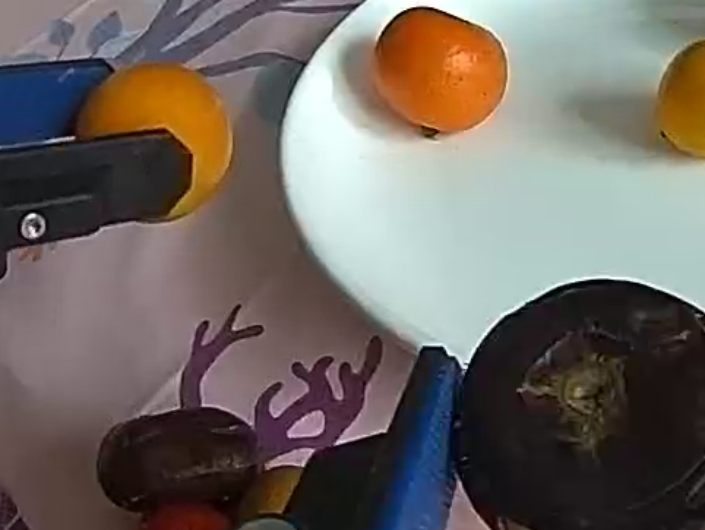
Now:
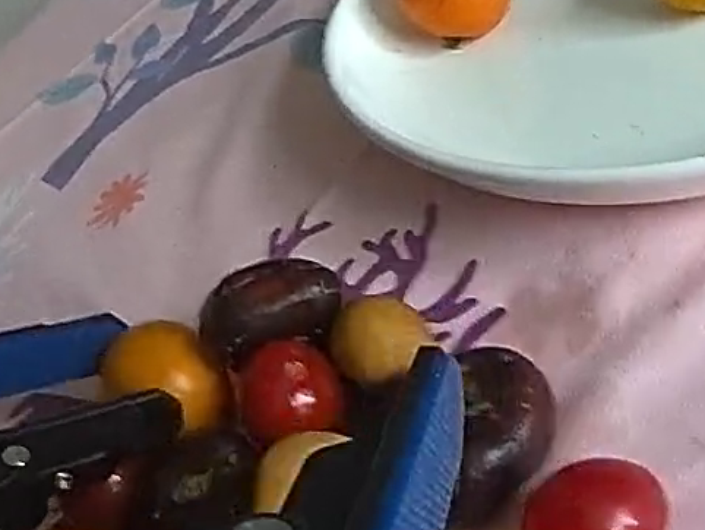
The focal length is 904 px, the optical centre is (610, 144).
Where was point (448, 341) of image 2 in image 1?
hidden
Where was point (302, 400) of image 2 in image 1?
out of view
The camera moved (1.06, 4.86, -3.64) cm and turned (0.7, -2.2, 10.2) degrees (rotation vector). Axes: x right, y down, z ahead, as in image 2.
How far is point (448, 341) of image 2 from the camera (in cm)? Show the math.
Same point in image 1: hidden, so can't triangulate
Depth ≈ 24.2 cm
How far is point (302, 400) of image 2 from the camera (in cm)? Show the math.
Same point in image 1: out of view, so can't triangulate
Depth ≈ 20.7 cm
